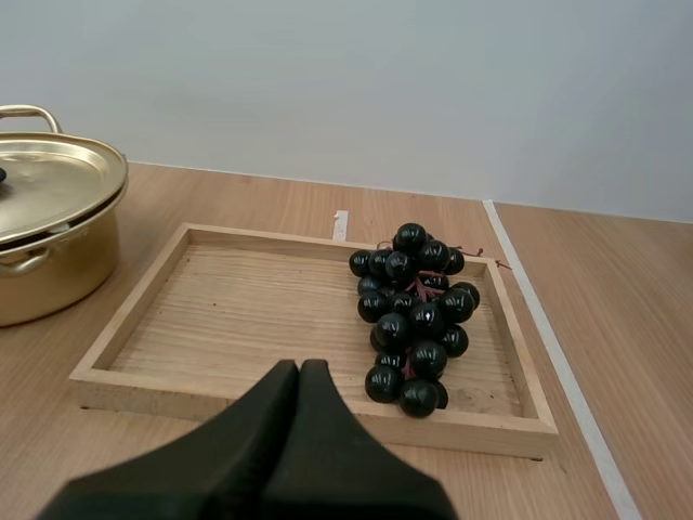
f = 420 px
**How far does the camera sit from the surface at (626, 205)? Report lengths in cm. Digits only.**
48.2

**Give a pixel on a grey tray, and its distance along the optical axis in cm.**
Can't see any grey tray.

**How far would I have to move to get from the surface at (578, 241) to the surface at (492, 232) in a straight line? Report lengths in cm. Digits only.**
9.2

